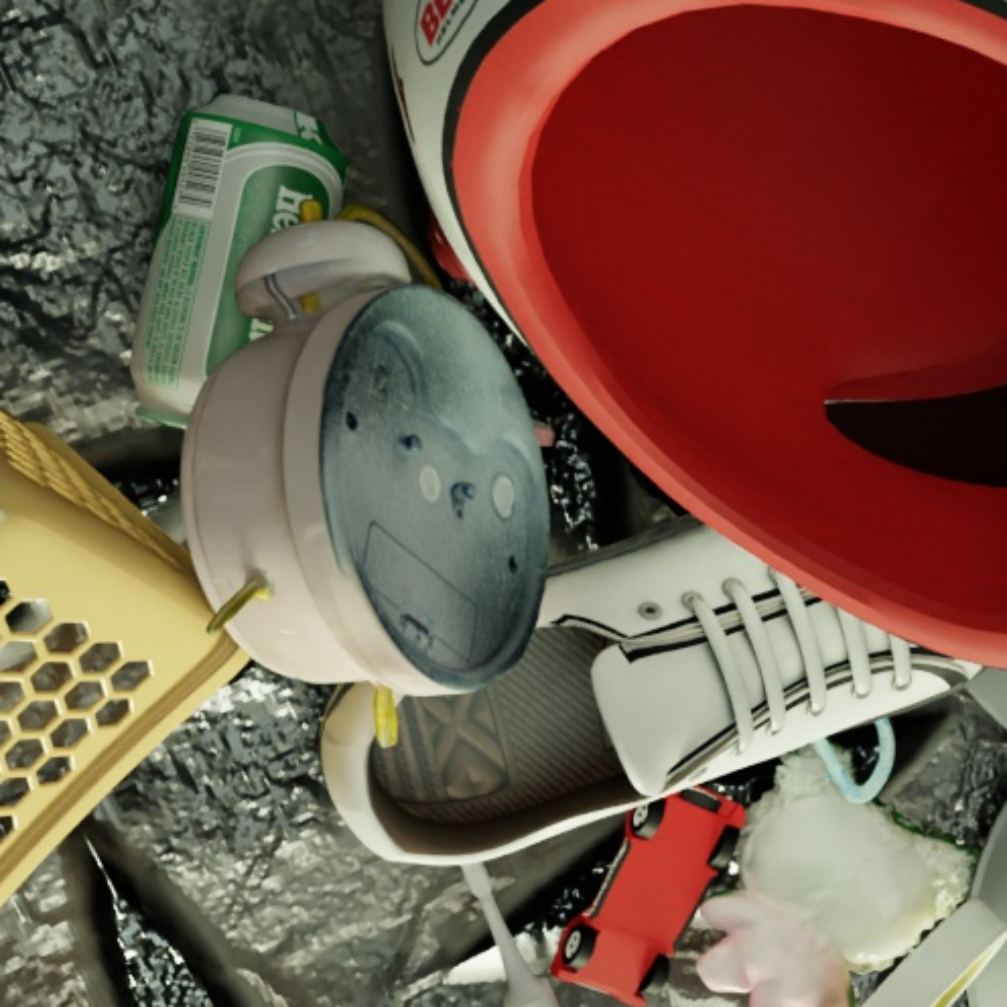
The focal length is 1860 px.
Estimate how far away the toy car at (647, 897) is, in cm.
68.4
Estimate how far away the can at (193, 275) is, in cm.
58.0
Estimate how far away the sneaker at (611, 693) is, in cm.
61.3
